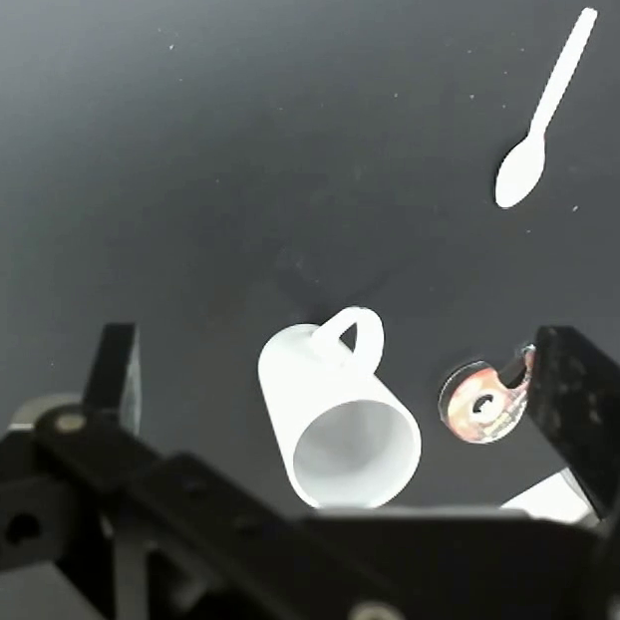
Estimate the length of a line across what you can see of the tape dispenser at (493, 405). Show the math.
True size: about 6.9 cm
Opposite edges: (480, 360), (503, 437)
Apparent size = sqrt((503 - 480)^2 + (437 - 360)^2) = 80 px
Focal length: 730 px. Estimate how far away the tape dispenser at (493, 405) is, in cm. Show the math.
Distance from the camera = focal length * true size / apparent size = 730 * 6.9 / 80 = 63.0 cm
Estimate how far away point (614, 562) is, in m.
0.077
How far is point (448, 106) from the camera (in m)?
0.519
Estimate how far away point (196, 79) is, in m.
0.491
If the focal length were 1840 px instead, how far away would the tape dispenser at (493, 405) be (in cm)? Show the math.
Distance from the camera = focal length * true size / apparent size = 1840 * 6.9 / 80 = 158.7 cm
